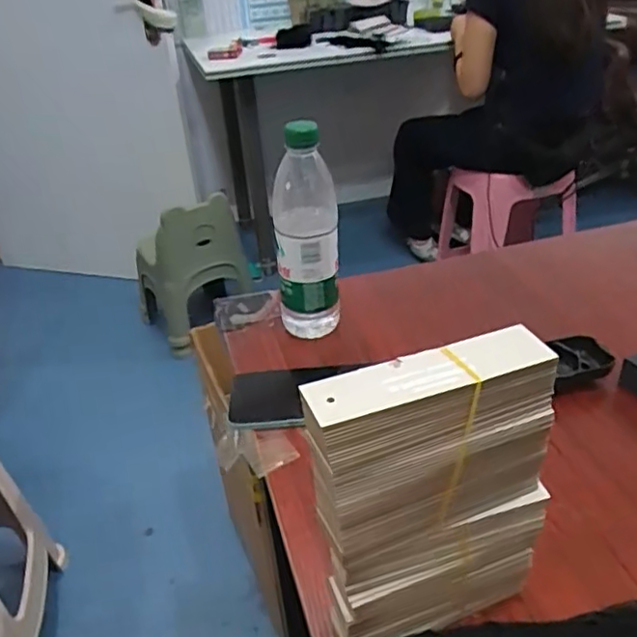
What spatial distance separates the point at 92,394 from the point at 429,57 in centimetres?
143.7

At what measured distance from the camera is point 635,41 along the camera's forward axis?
91.51 inches

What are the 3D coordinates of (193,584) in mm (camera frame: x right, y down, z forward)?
(-248, 528, 1240)

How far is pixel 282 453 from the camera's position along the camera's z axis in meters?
0.541

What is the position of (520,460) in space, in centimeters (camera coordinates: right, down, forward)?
(11.2, 7.9, 34.6)

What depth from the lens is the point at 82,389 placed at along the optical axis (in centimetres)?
183.9

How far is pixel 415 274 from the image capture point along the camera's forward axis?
78.4 centimetres

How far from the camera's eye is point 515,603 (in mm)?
421

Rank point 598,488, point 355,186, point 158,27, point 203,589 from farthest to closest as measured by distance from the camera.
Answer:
point 355,186, point 158,27, point 203,589, point 598,488

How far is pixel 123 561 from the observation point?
4.378 feet

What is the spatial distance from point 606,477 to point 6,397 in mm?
1682

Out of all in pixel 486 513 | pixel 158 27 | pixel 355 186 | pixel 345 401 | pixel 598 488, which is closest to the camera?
pixel 345 401

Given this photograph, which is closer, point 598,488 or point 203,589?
point 598,488

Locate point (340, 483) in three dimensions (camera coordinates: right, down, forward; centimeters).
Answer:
(1.0, 7.9, 29.8)

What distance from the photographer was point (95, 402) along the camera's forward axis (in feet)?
6.013

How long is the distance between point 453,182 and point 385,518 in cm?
170.9

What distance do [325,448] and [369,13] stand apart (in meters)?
1.964

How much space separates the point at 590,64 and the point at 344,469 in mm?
1548

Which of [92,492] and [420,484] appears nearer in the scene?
[420,484]

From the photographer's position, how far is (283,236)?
612 mm

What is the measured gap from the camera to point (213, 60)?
1.772 metres

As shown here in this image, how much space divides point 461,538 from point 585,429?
0.257 meters

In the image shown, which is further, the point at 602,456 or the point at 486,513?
the point at 602,456
